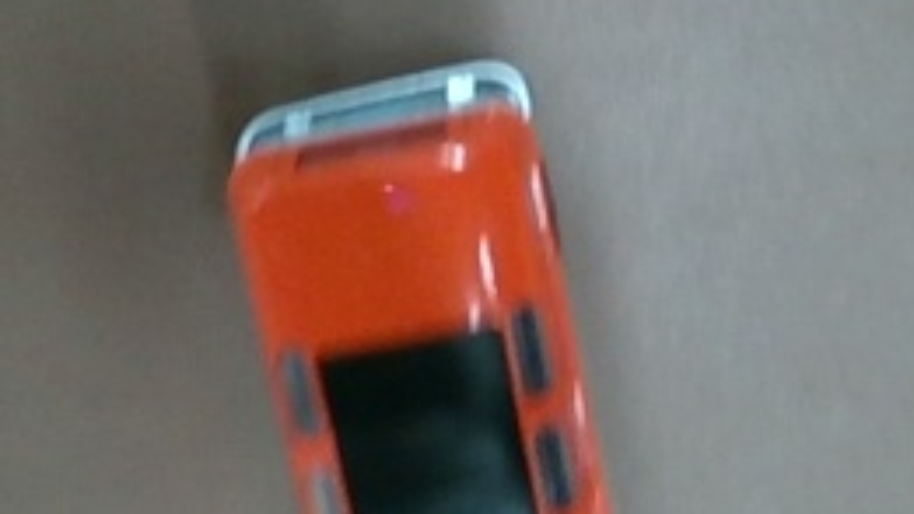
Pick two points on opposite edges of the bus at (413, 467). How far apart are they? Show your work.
Physical size: about 4.5 cm
Endpoints: (295, 492), (593, 431)
Apparent size = sqrt((593 - 295)^2 + (492 - 431)^2) = 304 px
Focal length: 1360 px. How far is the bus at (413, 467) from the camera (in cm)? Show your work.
Depth = focal length * physical size / apparent size = 1360 * 4.5 / 304 = 20.1 cm
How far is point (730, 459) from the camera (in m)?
0.25
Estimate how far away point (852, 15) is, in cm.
23.7
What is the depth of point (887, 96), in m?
0.24
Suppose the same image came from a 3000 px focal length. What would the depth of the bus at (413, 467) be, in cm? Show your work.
Depth = focal length * physical size / apparent size = 3000 * 4.5 / 304 = 44.4 cm
